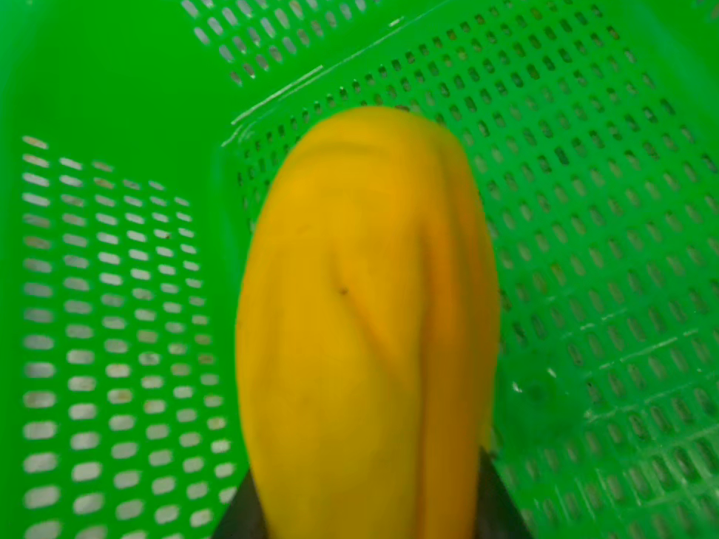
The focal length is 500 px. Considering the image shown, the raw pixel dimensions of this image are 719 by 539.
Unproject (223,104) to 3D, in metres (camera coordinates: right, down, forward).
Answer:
(-0.061, -0.071, 0.217)

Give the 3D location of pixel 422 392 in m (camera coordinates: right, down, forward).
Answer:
(0.010, 0.018, 0.083)

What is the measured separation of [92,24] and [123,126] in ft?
0.12

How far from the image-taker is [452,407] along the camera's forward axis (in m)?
0.08

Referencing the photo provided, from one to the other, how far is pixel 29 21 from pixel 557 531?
22.9 centimetres

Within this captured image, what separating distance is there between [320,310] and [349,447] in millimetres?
19

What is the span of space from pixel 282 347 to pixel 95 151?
5.38 inches

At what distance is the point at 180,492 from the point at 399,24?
187mm

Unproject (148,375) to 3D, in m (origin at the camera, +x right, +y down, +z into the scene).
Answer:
(-0.067, 0.031, 0.165)

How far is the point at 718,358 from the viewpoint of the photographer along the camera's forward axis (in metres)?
0.15

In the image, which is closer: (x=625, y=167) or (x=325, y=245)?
(x=325, y=245)

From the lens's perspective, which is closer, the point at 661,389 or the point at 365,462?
the point at 365,462

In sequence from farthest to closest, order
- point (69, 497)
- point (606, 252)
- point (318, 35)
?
1. point (318, 35)
2. point (606, 252)
3. point (69, 497)

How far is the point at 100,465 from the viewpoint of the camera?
0.14 meters

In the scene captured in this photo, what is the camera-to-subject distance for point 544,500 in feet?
0.53

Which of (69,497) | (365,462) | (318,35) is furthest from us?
(318,35)

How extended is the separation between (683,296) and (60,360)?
18.5 cm

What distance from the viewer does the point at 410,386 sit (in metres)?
0.08

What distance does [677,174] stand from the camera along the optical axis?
0.16 metres

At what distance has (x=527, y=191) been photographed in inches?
7.05

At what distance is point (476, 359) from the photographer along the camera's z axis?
0.290 feet

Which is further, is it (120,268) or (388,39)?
(388,39)

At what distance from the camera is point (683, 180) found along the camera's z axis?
6.40 inches
